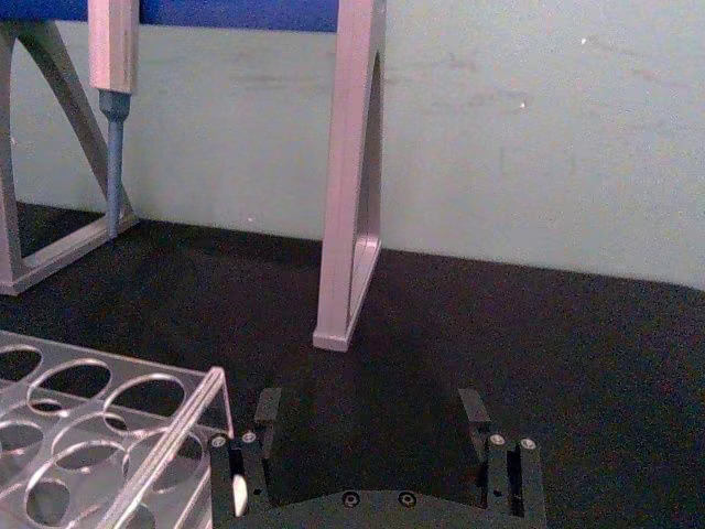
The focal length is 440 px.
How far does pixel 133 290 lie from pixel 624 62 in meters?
0.447

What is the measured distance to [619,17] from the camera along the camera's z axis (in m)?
0.333

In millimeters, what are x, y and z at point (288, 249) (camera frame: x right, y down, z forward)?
(-64, -16, 450)

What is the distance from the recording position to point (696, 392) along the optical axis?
289mm

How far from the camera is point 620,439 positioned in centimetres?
25.3

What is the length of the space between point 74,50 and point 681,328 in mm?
619

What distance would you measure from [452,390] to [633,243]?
261 millimetres

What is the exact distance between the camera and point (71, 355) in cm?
19.0

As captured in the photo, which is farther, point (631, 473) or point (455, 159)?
point (455, 159)

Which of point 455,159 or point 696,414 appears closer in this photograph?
point 696,414

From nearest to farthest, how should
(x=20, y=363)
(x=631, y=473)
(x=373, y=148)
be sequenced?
(x=631, y=473)
(x=20, y=363)
(x=373, y=148)

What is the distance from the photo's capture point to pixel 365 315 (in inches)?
13.89

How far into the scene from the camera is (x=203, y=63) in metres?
0.418

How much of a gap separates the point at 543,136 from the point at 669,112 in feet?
0.318

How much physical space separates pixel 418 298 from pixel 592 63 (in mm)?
239

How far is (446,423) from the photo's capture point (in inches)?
10.24

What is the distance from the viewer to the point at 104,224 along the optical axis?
0.458 meters

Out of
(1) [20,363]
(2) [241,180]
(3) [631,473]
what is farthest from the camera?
(2) [241,180]

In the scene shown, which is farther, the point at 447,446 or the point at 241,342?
the point at 241,342

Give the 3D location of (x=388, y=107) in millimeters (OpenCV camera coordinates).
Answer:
(35, -144, 397)

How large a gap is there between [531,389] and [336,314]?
0.140m

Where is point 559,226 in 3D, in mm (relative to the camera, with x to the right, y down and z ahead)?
(202, -37, 417)

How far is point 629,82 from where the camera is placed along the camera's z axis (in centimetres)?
35.1
